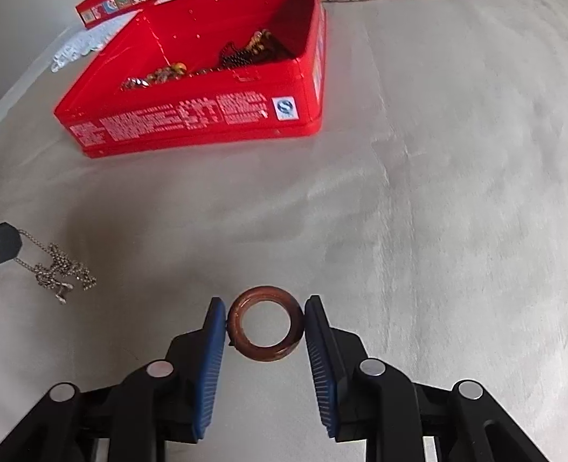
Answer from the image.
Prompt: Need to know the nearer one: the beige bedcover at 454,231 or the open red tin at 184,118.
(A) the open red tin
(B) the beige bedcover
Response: (B) the beige bedcover

